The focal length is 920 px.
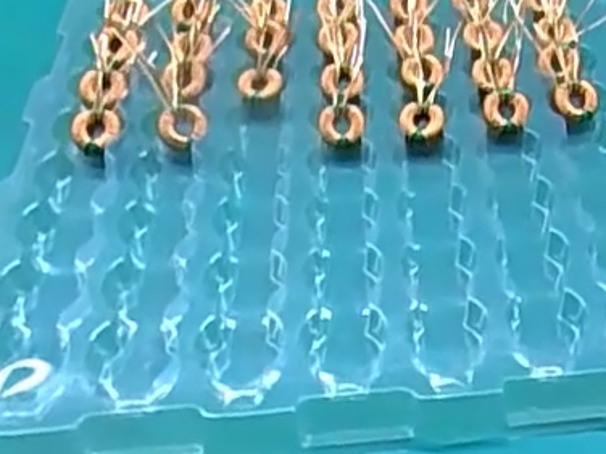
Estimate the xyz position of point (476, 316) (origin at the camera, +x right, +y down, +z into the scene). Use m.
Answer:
(0.067, 0.034, 0.350)

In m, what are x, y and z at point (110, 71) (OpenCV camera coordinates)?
(-0.088, -0.075, 0.462)

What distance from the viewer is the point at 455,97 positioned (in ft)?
1.408

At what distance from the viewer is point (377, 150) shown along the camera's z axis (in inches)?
16.42

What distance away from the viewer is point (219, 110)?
17.55 inches

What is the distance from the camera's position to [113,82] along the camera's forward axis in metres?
0.456

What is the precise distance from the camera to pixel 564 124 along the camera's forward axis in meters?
0.413

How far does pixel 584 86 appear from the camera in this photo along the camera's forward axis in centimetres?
41.7

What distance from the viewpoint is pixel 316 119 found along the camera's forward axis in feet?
1.399

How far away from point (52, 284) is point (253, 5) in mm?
180

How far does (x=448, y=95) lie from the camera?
1.410 feet

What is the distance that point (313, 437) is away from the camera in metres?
0.325

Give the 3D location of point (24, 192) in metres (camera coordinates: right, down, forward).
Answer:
(-0.111, -0.016, 0.412)
